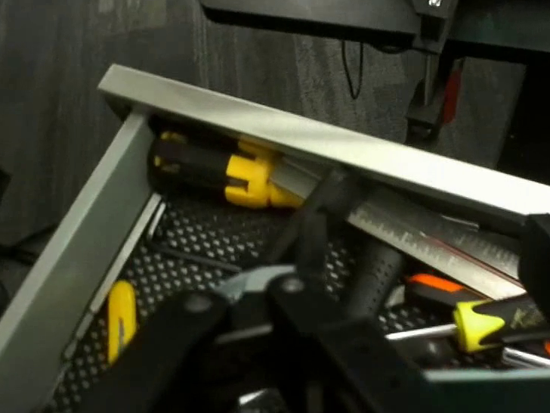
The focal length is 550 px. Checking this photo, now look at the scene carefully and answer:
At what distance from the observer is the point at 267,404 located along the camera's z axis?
31.2 centimetres

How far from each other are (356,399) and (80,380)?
0.992ft

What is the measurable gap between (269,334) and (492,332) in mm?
214

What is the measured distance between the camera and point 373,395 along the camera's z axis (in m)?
0.081

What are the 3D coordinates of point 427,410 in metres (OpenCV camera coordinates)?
(0.021, 0.028, 0.072)

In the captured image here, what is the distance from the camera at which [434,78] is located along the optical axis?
0.390 meters

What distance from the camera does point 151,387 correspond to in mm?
85

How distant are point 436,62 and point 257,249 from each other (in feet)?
0.589

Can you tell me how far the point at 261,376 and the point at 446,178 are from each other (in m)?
0.229

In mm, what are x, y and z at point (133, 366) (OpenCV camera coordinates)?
(-22, 26, 91)

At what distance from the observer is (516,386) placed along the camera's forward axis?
70mm

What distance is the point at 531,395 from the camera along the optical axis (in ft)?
0.222

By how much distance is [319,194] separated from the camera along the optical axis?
1.098 feet

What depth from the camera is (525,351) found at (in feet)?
0.929

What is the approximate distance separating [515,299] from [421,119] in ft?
0.536

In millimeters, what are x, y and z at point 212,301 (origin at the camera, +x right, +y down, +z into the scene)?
(-12, 19, 112)

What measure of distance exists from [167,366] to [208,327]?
1.4 centimetres

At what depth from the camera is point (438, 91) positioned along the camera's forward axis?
15.72 inches
